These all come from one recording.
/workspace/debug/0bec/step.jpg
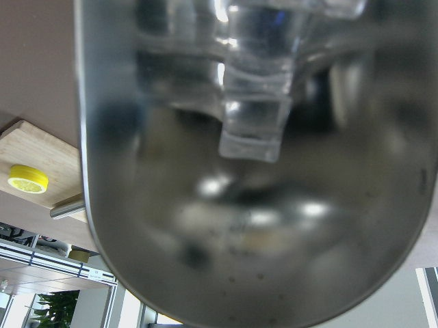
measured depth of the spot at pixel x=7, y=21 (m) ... 0.304
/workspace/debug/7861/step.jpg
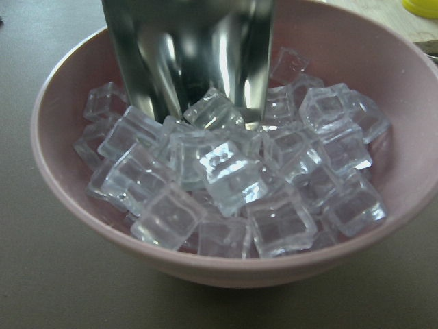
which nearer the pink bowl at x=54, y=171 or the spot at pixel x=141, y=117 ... pink bowl at x=54, y=171
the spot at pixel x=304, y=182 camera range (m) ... 0.163
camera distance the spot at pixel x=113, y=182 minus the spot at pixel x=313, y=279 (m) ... -0.046
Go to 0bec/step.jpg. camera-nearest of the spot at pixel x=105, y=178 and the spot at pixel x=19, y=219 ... spot at pixel x=105, y=178
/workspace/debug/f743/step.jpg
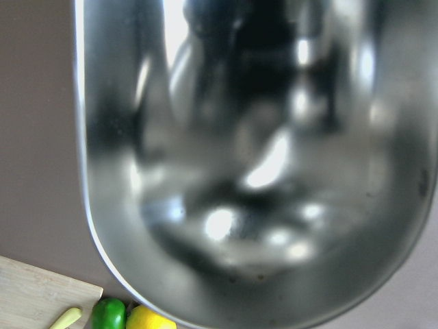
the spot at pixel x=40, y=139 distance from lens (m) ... 0.373
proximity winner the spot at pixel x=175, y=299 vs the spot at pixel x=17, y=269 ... spot at pixel x=175, y=299
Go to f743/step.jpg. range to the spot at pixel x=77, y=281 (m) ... 0.469
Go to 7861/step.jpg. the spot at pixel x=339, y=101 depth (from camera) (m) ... 0.196
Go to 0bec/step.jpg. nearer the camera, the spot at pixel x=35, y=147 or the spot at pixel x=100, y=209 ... spot at pixel x=100, y=209
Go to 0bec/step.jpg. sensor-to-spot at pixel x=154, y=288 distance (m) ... 0.200
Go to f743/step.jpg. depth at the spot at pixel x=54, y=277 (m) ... 0.457
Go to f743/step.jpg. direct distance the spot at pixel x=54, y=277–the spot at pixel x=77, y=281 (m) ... 0.032
